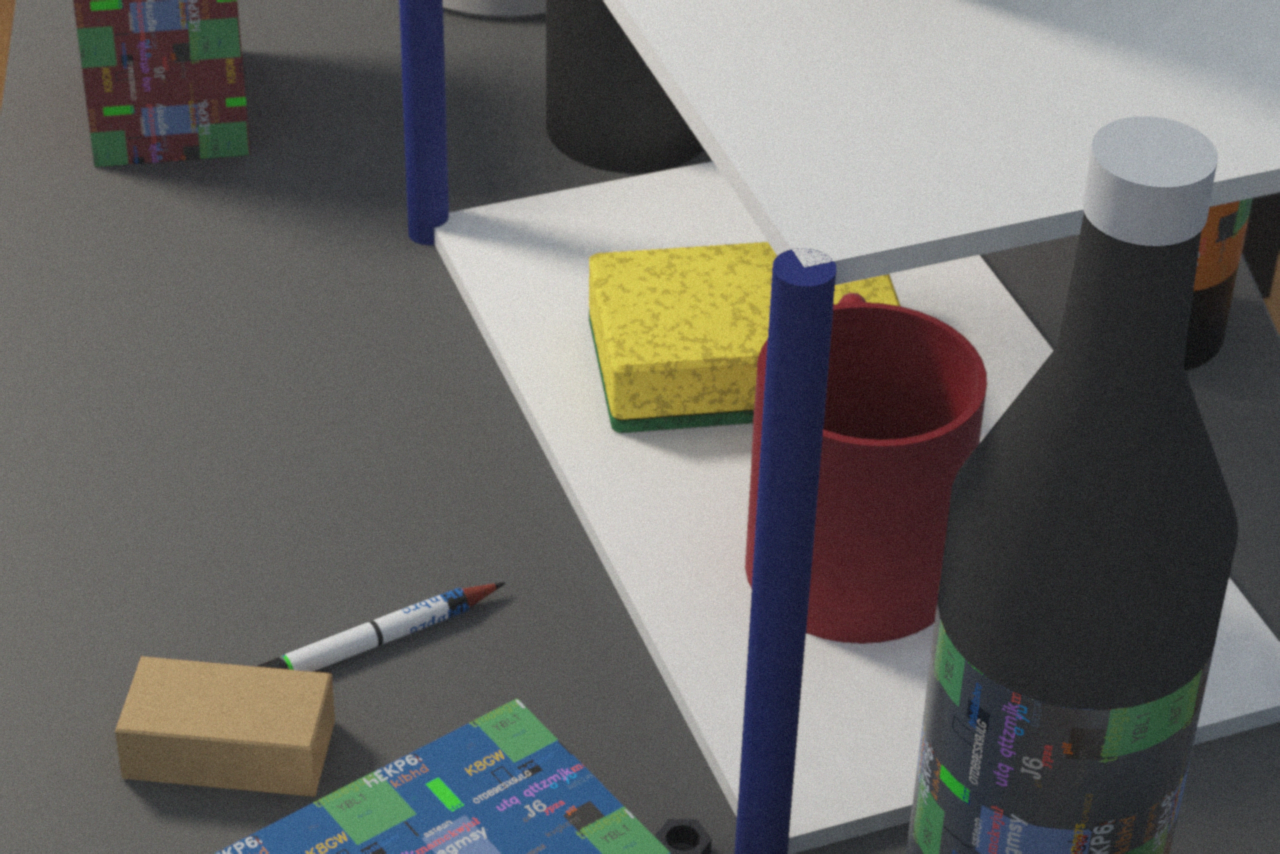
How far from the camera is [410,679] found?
0.940 meters

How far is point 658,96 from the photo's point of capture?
1.152 m

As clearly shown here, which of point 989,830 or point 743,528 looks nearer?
point 989,830

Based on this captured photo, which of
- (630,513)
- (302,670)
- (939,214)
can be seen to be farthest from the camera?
(630,513)

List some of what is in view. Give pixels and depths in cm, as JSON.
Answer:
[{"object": "pen", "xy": [382, 630], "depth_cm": 94.7}, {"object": "bottle", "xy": [1086, 548], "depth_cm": 69.9}]

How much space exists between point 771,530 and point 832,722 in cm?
15.6

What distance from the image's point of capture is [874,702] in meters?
0.924

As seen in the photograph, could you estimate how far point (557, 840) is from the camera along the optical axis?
84.6 cm

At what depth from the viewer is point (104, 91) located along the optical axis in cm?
114.6

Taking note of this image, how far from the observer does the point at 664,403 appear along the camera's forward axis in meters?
1.022

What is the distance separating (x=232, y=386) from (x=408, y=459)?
8.1 cm

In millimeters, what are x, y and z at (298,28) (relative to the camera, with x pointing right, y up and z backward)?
(-156, 182, -1258)

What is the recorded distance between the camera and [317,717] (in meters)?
0.893

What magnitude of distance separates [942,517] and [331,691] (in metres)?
0.211

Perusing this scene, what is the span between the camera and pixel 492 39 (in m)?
1.255

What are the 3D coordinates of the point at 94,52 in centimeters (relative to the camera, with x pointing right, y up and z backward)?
(-22.4, 15.4, -113.4)

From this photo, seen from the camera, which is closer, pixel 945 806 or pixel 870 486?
pixel 945 806

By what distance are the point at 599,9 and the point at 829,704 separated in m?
0.342
